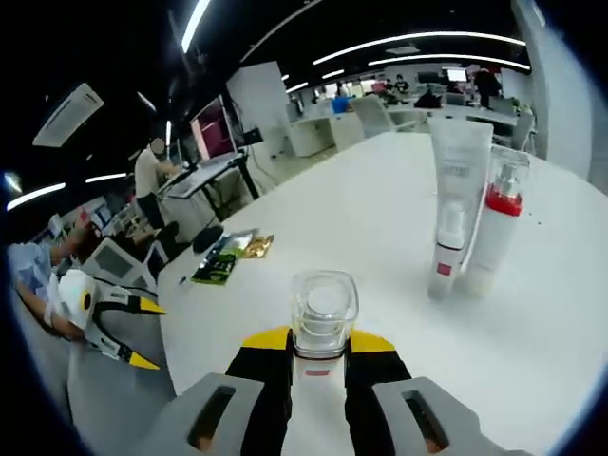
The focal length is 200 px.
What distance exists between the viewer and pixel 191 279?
35.9 cm

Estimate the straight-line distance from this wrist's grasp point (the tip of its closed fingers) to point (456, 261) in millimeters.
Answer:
127

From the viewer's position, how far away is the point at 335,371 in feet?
0.56

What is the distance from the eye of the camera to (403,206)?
361 millimetres

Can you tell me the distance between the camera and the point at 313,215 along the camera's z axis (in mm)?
422

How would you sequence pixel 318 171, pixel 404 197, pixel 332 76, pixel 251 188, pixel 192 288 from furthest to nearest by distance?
pixel 332 76, pixel 251 188, pixel 318 171, pixel 404 197, pixel 192 288

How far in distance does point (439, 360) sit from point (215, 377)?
0.649 feet

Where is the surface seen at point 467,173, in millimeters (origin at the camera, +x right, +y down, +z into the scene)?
(129, -56, 129)

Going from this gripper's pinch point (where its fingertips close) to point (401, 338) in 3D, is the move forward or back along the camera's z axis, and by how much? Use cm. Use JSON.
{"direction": "forward", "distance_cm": 5.2}

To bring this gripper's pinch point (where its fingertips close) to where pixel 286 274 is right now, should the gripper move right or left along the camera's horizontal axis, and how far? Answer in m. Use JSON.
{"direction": "left", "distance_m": 0.058}

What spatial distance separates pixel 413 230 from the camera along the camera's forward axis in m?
0.30

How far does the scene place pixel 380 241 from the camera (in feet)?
1.00

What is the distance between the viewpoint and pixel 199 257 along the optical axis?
1.391ft

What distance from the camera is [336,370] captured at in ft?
0.57

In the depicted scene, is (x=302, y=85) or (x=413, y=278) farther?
(x=302, y=85)

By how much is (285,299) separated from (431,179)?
42.3cm

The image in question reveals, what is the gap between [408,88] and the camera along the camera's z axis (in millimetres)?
3614

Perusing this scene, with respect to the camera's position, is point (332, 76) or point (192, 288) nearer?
point (192, 288)

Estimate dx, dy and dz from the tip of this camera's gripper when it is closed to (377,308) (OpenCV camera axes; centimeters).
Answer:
(6.0, 2.7, 9.1)

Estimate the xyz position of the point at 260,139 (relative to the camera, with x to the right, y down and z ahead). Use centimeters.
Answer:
(-116.7, -208.3, 373.3)

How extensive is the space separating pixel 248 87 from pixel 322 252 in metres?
4.41

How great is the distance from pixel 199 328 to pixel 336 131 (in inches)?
112.99

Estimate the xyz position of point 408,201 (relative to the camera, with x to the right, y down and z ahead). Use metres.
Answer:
(0.183, -0.073, 0.368)

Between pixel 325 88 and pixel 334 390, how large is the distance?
5.74 metres

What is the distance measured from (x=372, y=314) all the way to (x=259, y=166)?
197.8cm

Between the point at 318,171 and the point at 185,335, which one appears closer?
the point at 185,335

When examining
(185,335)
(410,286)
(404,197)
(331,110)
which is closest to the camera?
(410,286)
